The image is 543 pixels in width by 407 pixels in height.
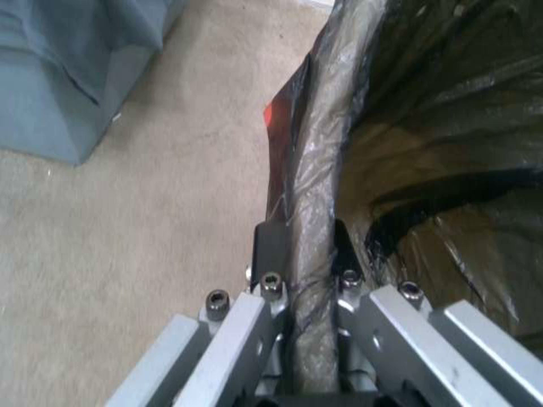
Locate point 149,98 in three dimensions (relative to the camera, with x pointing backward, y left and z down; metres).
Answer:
(-0.597, 0.264, -0.175)

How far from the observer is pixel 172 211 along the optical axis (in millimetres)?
470

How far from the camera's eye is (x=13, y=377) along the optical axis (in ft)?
1.042

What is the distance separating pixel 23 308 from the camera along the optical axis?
1.161 ft

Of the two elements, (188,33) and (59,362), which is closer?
(59,362)

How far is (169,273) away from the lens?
0.420 metres

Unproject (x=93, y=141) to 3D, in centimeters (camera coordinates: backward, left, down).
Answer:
(-49.2, 31.9, -8.7)

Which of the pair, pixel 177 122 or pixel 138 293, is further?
pixel 177 122

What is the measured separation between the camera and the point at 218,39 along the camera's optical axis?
30.04 inches

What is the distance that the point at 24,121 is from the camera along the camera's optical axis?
0.433m

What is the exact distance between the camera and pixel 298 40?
839 millimetres

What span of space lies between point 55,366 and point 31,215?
0.639 feet

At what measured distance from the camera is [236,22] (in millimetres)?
829

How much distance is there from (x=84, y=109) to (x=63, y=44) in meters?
0.122

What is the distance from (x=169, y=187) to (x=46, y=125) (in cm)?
20.0

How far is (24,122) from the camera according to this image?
434mm

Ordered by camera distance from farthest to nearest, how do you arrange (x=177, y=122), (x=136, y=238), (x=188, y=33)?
1. (x=188, y=33)
2. (x=177, y=122)
3. (x=136, y=238)

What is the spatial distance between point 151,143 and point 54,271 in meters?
0.230

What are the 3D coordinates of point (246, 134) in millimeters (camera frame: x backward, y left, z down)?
(-593, 52, -114)

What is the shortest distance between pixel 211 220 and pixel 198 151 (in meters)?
0.124

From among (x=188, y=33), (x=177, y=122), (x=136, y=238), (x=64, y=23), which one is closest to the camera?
(x=64, y=23)

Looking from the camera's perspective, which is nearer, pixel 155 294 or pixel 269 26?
pixel 155 294

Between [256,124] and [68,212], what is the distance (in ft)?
1.213
